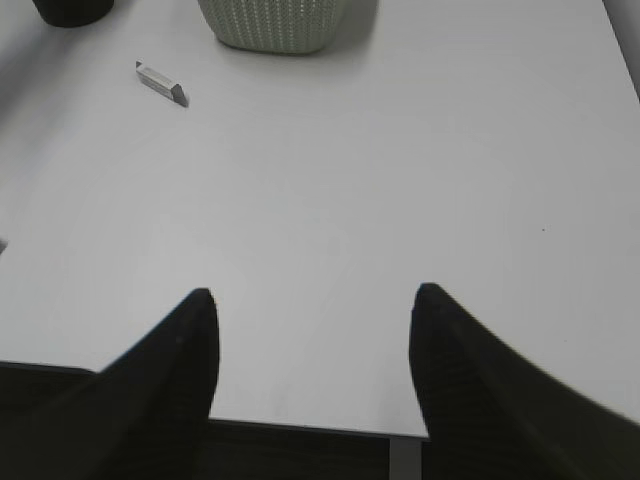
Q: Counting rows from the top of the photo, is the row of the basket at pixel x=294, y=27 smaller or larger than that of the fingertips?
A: The row number is smaller for the basket at pixel x=294, y=27.
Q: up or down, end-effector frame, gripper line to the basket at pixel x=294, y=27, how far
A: 4.9cm up in the tool frame.
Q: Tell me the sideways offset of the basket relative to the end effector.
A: Approximately 1.3cm left.
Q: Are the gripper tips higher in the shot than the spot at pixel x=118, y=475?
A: Yes.
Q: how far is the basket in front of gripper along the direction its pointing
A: About 37.9cm.
